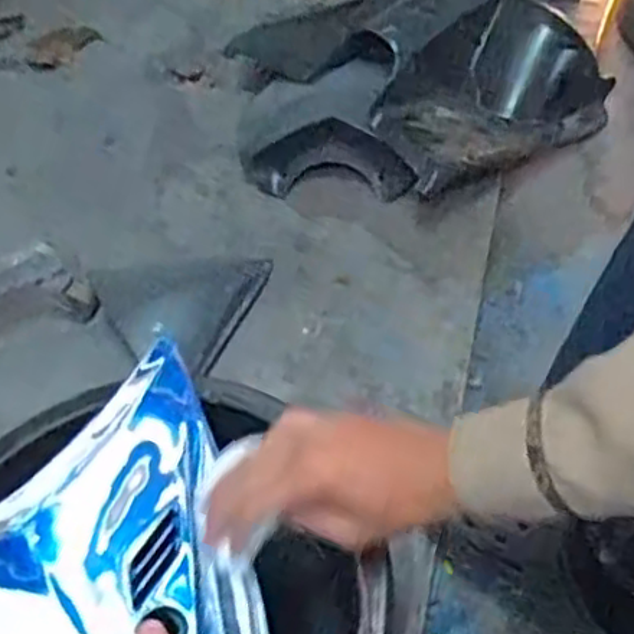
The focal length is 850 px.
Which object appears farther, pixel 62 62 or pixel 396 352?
pixel 62 62

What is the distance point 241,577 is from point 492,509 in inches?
6.34

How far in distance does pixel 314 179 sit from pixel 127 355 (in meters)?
0.312

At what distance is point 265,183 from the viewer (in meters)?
1.065

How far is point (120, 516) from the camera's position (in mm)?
544

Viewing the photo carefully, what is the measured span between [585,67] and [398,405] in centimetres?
50.2

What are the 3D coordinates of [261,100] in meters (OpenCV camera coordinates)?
(-0.071, -0.280, 1.110)

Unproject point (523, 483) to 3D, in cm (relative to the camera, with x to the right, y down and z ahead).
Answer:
(11.5, 9.3, 46.4)

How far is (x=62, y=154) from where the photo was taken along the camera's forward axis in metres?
1.216

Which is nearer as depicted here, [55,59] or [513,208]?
[513,208]

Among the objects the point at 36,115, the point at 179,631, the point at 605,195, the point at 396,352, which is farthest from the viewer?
the point at 36,115

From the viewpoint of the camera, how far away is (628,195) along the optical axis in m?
1.044

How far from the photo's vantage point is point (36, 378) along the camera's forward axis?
952 millimetres

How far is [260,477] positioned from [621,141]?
2.546 feet

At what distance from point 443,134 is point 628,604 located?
0.578m

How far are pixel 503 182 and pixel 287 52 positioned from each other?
14.37 inches

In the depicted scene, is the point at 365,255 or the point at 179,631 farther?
the point at 365,255

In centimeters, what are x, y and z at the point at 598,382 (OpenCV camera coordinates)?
(14.6, 3.4, 43.1)

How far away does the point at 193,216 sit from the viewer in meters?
1.082

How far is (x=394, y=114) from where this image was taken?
40.07 inches

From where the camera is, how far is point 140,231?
109.5cm

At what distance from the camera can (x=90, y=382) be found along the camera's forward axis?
92.5 centimetres

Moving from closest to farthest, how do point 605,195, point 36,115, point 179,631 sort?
1. point 179,631
2. point 605,195
3. point 36,115
